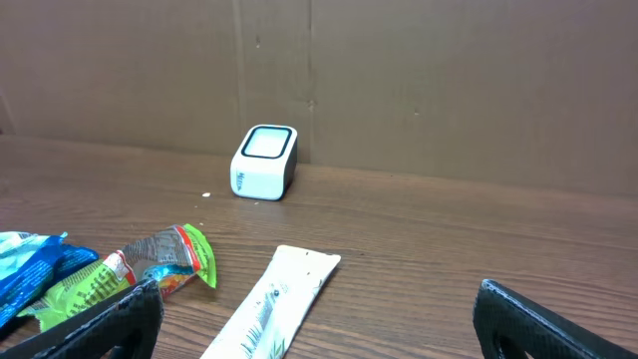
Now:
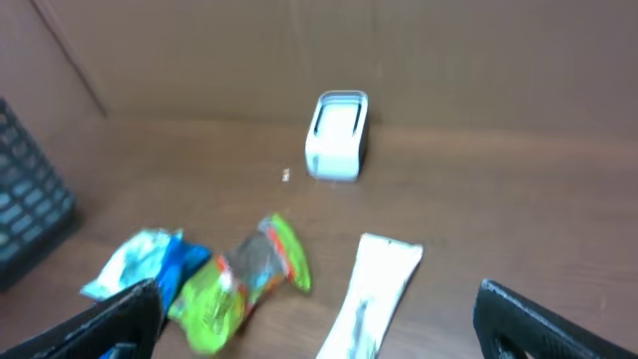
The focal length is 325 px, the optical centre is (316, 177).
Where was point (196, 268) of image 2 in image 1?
[74, 270]
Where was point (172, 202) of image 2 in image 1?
[63, 211]
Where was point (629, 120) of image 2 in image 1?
[509, 172]
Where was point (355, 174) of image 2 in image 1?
[279, 196]
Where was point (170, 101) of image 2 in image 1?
[89, 123]
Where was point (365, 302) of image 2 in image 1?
[277, 291]
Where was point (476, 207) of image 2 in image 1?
[392, 228]
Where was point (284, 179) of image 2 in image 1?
[204, 196]
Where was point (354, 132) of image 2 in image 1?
[281, 155]
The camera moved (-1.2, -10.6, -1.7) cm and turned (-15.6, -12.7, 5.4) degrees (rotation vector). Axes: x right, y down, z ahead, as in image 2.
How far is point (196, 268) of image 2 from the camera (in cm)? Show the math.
In image 1: (74, 270)
Lens distortion: small
Without the rotation = (74, 270) rotated by (15.6, 12.7, -5.4) degrees = (183, 189)
Parallax in y = 189 - 268 = -79 px
Pixels from centre = 189 - 177 = 12 px
Depth = (focal length * move down - pixels from centre * move ahead) / parallax = (325 * (-10.6) - 12 * (-1.7)) / (-79) = (-3445 - (-20.4)) / (-79) = -3424.6 / (-79) = 43.3 cm
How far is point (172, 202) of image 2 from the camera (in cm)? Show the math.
In image 1: (63, 211)
Lens distortion: small
Without the rotation = (63, 211) rotated by (15.6, 12.7, -5.4) degrees = (163, 141)
Parallax in y = 141 - 202 = -61 px
Pixels from centre = 141 - 177 = -36 px
Depth = (focal length * move down - pixels from centre * move ahead) / parallax = (325 * (-10.6) - (-36) * (-1.7)) / (-61) = (-3445 - 61.2) / (-61) = -3506.2 / (-61) = 57.5 cm
